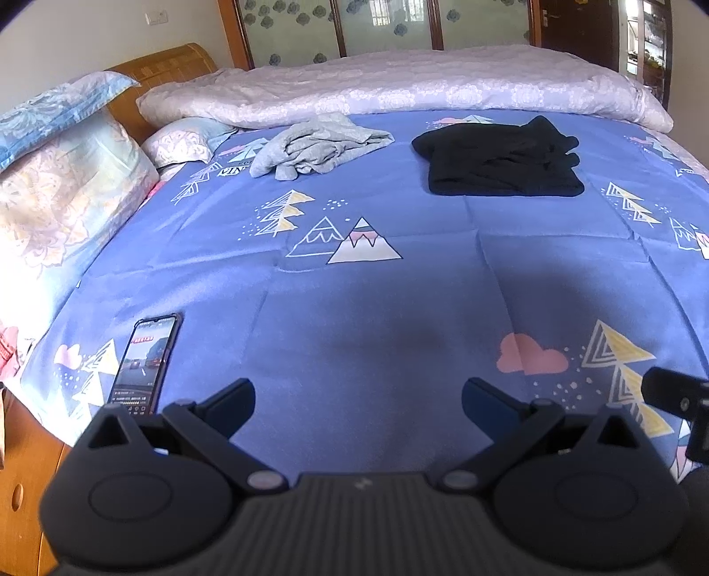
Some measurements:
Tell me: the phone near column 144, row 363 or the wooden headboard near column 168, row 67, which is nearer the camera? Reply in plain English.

Depth-wise, of the phone near column 144, row 363 and the wooden headboard near column 168, row 67, the nearer is the phone.

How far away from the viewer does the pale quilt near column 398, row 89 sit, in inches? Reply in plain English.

Measured from the camera, the pale quilt near column 398, row 89 is 32.5 in away.

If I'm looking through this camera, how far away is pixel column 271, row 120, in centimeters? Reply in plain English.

Measured from the camera, pixel column 271, row 120 is 91.5 cm away.

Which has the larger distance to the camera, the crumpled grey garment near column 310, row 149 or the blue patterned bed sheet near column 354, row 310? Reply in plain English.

In this photo, of the crumpled grey garment near column 310, row 149 and the blue patterned bed sheet near column 354, row 310, the more distant one is the crumpled grey garment.

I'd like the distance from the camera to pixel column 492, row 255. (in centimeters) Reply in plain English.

From where the picture was taken, pixel column 492, row 255 is about 37.9 cm away.

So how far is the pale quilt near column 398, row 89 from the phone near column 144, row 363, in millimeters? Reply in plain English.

A straight line from the pale quilt near column 398, row 89 to the phone near column 144, row 363 would be 939 mm long.

